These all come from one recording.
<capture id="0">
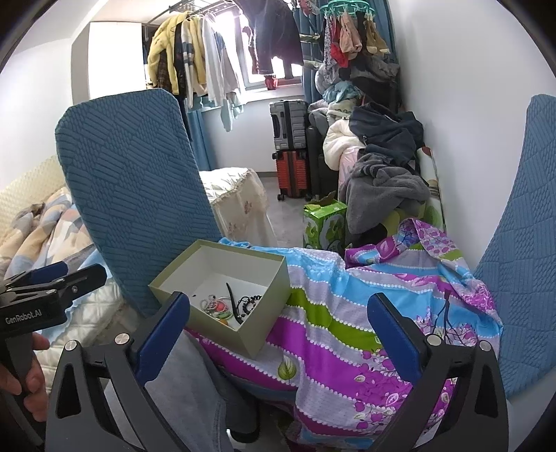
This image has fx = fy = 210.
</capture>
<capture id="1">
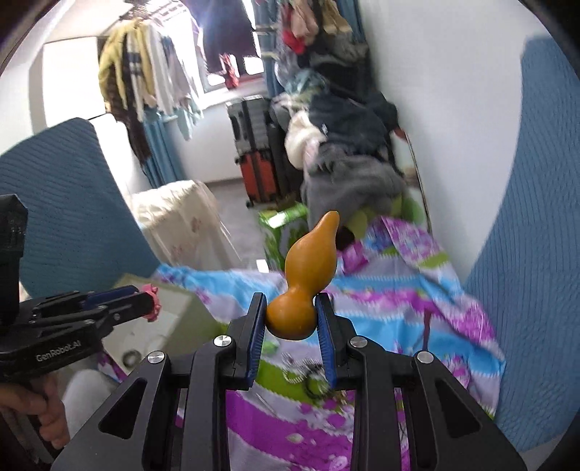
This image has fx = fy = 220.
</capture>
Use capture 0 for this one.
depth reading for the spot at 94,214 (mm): 283
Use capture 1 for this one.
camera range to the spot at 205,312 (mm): 342
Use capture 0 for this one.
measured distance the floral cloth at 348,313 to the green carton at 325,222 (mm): 537
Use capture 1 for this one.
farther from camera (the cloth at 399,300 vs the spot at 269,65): spot at 269,65
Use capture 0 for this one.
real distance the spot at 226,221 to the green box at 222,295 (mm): 317
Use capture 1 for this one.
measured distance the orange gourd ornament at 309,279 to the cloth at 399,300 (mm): 326
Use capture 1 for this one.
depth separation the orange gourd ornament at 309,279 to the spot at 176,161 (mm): 2082
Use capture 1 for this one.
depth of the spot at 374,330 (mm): 335
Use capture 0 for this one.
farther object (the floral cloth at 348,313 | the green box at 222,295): green box
